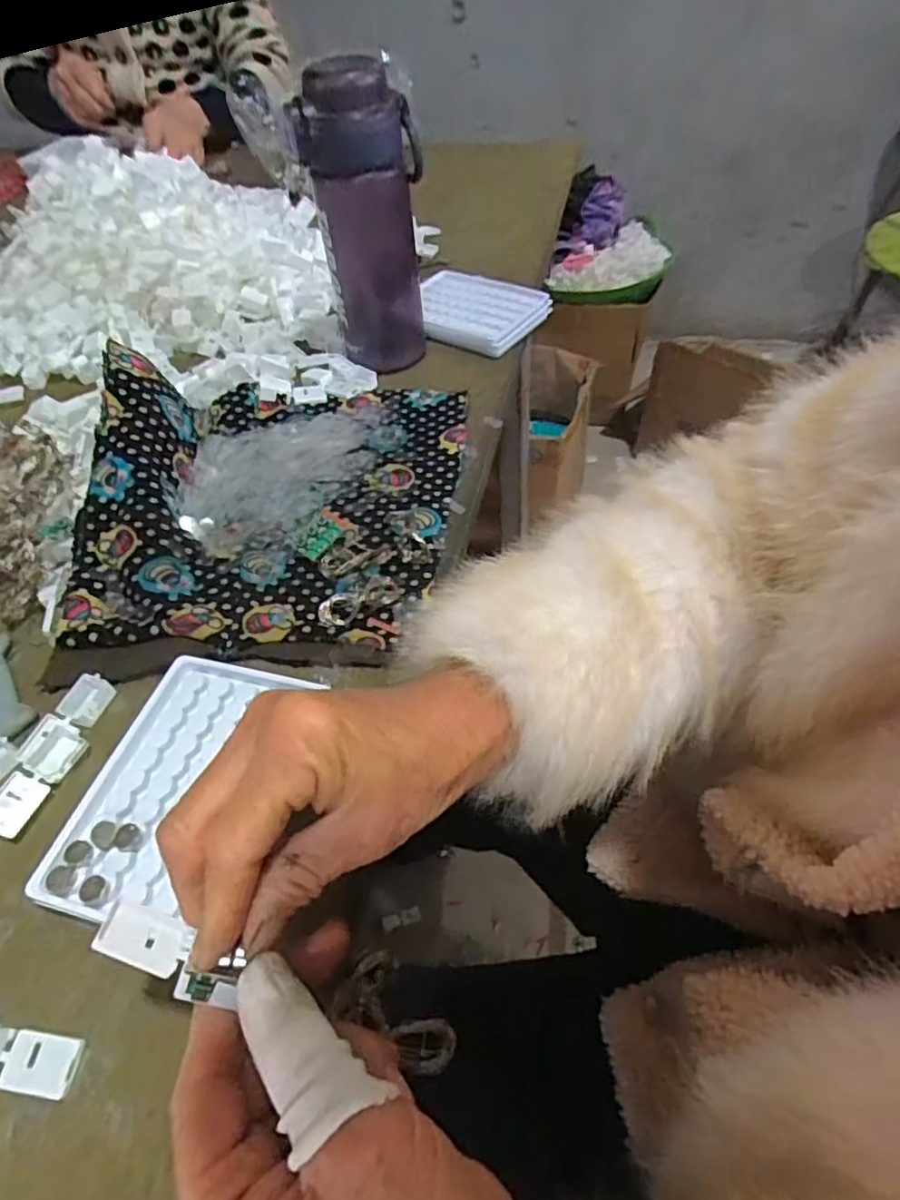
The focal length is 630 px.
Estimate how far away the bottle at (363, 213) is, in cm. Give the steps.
Edges: (333, 56), (413, 365)
Physical size ≈ 25.3 cm
Apparent size = √((413 - 333)² + (365 - 56)²) = 319 px
Distance = focal length × physical size / apparent size = 630 × 25.3 / 319 = 50.0 cm
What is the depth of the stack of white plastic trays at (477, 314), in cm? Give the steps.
Edges: (419, 286), (548, 316)
Physical size ≈ 12.6 cm
Apparent size = √((548 - 419)² + (316 - 286)²) = 132 px
Distance = focal length × physical size / apparent size = 630 × 12.6 / 132 = 60.1 cm
